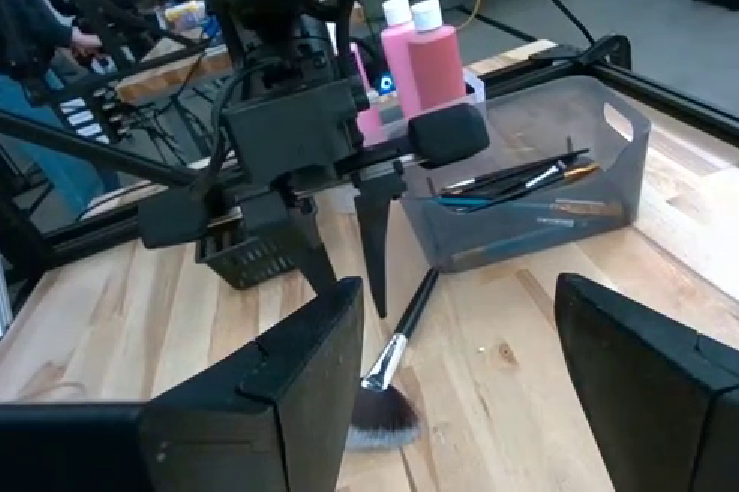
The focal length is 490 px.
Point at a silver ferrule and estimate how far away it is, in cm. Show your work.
Pixel: (376, 380)
Edge pixels: (371, 389), (406, 337)
Apparent span = √((406 - 371)² + (389 - 337)²) = 63 px
Real span ≈ 4.4 cm
Distance = focal length · real span / apparent span = 490 · 4.4 / 63 = 34.2 cm
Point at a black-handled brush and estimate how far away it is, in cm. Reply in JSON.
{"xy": [384, 426], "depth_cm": 30.1}
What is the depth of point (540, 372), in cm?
31.0
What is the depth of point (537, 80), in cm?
64.2
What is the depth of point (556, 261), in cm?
38.2
